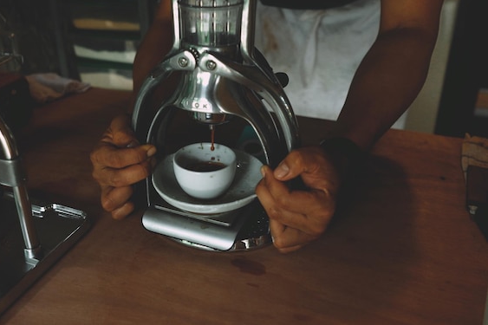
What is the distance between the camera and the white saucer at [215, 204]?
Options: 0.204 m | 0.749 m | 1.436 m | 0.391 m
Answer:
0.749 m
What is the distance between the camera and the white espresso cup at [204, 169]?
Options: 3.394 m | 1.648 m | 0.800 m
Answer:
0.800 m
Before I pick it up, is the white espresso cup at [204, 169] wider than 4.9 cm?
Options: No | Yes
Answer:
Yes
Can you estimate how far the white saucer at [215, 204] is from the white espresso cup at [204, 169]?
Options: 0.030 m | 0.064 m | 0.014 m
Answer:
0.064 m
